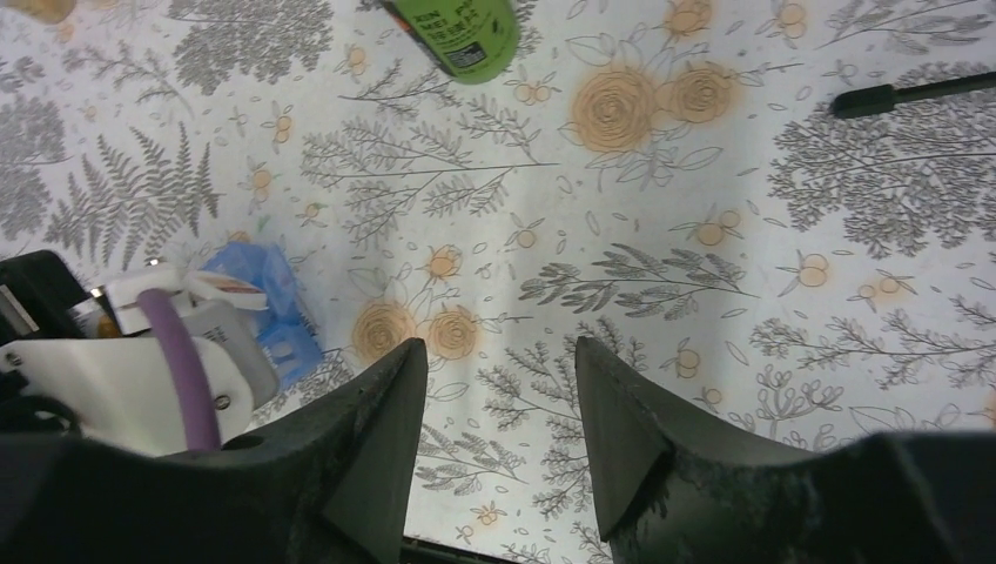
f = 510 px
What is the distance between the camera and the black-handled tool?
About 214 mm from the camera.
